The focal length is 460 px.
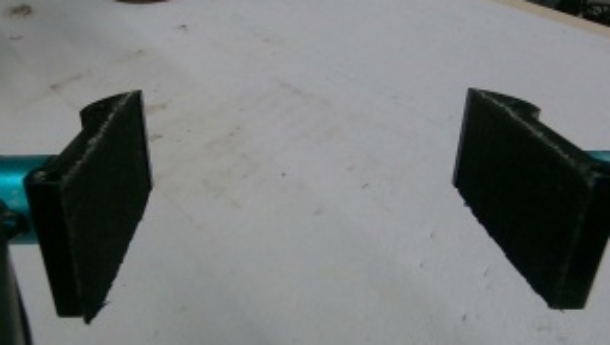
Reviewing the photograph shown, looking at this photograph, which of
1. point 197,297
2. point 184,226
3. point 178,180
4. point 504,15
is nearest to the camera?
point 197,297

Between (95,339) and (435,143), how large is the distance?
8.13 inches

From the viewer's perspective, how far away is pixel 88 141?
0.080m

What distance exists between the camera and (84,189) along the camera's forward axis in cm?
7.4

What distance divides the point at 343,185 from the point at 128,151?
16.5cm

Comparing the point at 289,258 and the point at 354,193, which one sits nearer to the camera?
the point at 289,258

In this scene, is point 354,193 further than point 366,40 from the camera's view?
No

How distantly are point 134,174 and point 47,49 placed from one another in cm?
30.4

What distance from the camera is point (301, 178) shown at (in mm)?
249

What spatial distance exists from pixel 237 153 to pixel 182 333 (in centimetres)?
10.8

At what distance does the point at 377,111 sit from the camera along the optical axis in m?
0.295

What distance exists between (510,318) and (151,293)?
0.496ft

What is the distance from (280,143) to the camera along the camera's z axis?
0.269 m

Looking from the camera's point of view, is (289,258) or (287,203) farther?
(287,203)

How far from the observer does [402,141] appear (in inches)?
10.87

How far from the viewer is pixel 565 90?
32.4cm

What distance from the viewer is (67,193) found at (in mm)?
68

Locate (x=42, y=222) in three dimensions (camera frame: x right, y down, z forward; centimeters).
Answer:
(-4.1, 0.8, 6.8)

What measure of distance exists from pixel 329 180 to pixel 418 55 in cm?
15.7

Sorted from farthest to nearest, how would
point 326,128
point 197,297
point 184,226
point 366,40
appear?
point 366,40 > point 326,128 > point 184,226 > point 197,297

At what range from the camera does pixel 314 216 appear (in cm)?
23.1

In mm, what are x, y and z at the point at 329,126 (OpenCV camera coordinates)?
(14, -29, 282)

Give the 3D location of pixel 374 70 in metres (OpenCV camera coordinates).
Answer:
(0.050, -0.075, 0.333)
